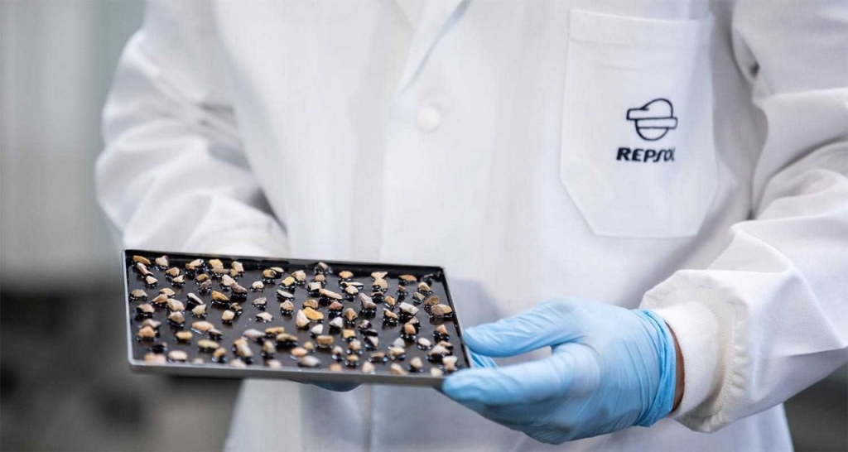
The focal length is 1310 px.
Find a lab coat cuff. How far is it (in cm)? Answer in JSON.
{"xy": [694, 350], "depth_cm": 93.8}
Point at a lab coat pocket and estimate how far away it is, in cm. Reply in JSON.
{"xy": [639, 125], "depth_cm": 102.7}
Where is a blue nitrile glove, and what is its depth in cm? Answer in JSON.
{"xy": [574, 374], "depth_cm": 88.8}
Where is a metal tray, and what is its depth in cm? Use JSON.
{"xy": [283, 320], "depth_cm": 93.1}
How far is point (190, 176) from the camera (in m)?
1.164
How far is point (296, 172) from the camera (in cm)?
106.2
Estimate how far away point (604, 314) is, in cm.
93.8
